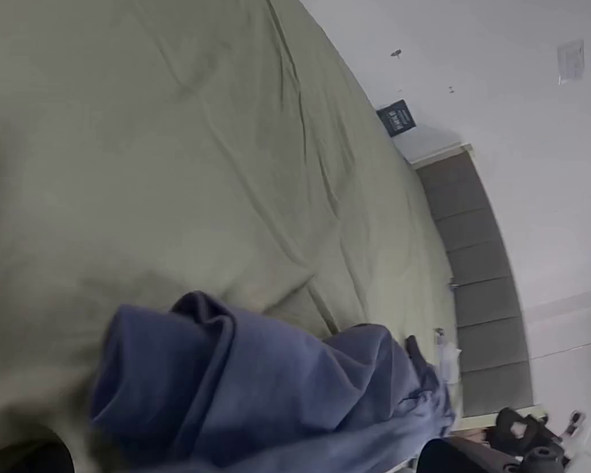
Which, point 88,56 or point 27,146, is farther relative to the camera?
point 88,56

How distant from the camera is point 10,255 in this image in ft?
0.246

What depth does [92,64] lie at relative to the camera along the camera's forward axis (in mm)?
123

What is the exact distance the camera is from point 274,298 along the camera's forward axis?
20.0 cm

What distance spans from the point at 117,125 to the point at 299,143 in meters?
0.208

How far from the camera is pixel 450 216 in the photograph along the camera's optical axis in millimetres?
1337

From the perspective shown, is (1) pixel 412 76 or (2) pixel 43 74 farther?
(1) pixel 412 76

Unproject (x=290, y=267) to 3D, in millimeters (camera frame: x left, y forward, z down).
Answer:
(3, 229, 22)

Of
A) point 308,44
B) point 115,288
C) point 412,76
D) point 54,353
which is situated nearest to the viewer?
point 54,353

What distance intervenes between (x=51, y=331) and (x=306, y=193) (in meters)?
0.242

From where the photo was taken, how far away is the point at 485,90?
3.872 feet

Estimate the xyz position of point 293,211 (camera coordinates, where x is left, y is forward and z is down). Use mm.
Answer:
(1, 259, -20)

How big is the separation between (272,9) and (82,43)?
1.345 feet

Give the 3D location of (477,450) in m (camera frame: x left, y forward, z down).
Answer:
(-0.051, 0.064, 0.053)

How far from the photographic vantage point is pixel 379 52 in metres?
1.069

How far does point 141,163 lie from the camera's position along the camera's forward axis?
0.445 ft

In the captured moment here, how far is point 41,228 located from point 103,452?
0.267ft

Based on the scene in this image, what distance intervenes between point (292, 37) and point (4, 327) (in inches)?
20.62

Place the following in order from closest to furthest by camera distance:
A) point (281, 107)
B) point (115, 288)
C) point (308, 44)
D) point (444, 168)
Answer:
point (115, 288)
point (281, 107)
point (308, 44)
point (444, 168)

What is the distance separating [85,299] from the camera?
3.73 inches

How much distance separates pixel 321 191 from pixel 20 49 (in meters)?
0.279

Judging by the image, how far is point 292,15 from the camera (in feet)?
1.767

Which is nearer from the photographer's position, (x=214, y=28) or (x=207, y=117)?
(x=207, y=117)
